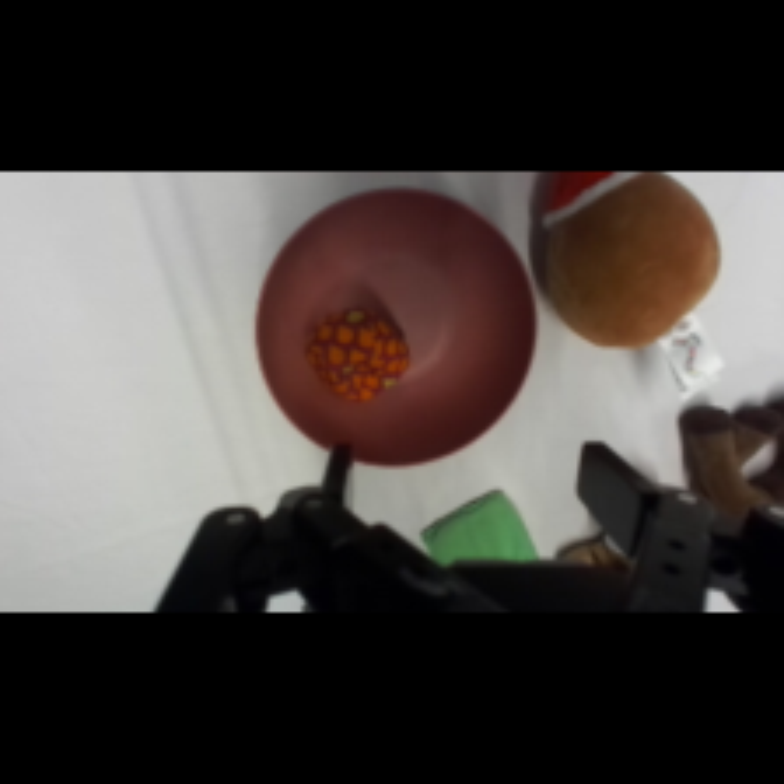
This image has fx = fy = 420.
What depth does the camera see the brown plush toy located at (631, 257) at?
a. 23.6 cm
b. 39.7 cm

a

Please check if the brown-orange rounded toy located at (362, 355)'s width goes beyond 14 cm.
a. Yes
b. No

b

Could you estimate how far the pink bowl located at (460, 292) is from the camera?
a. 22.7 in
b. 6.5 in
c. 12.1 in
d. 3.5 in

c

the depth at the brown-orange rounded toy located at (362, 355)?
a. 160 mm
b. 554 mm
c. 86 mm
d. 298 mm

d

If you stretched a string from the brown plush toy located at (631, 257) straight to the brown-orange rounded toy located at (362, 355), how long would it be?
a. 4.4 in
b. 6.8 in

b

